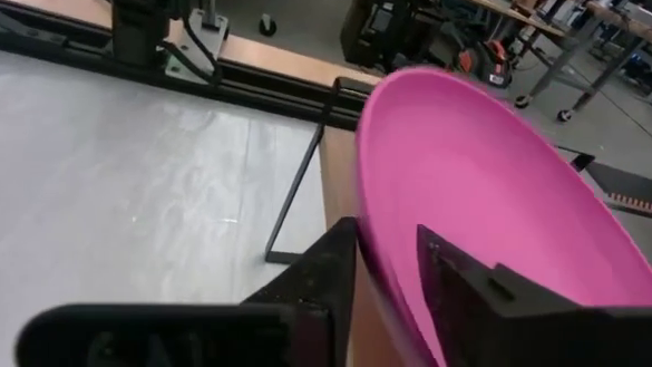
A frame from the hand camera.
how far ahead of the gripper tips is the salmon pink plate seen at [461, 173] along its axis
Options: 50 mm | 85 mm
=> 85 mm
Sideways distance, fingertips to the salmon pink plate?
Options: 52 mm right | 52 mm left
=> 52 mm right
